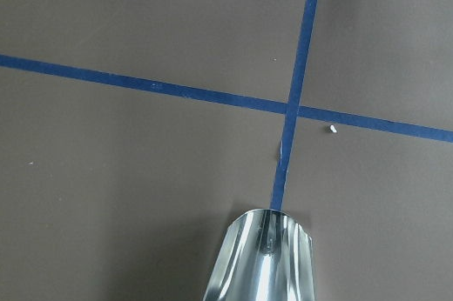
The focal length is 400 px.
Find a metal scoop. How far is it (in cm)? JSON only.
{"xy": [261, 287], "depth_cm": 32.8}
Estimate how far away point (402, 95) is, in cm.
35.8
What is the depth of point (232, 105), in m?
0.353
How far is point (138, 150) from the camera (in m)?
0.350
